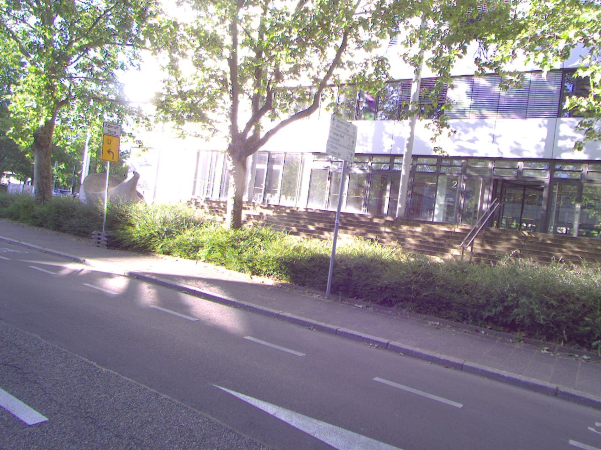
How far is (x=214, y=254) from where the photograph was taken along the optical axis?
11403 millimetres

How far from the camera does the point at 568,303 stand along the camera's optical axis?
7158mm

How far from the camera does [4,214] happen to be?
58.9ft

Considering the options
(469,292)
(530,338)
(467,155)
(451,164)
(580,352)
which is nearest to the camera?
(580,352)

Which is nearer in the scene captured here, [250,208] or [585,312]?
[585,312]

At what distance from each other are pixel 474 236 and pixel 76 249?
38.3ft

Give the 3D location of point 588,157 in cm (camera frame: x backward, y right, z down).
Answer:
(-1769, 1178, -266)

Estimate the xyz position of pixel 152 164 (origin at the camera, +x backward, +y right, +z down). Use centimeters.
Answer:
(-3393, -1080, -425)

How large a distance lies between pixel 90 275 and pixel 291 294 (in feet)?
13.6

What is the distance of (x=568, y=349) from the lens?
677 cm

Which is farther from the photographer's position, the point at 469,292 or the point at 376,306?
the point at 376,306

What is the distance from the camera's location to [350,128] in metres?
9.13

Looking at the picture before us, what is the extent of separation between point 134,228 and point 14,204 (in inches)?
330

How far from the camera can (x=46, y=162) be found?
58.3 ft

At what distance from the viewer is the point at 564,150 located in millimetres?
18190

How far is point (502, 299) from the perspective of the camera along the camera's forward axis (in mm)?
7517

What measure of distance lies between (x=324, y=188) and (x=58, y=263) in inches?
701

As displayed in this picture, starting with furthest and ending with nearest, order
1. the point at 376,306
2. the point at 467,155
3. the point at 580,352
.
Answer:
the point at 467,155 > the point at 376,306 > the point at 580,352

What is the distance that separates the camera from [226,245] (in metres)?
11.3

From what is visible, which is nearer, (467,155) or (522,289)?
(522,289)

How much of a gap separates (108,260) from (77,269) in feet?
4.06

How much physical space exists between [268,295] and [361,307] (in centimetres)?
187

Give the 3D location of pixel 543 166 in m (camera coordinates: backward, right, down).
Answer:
(-22.96, 12.83, -2.97)
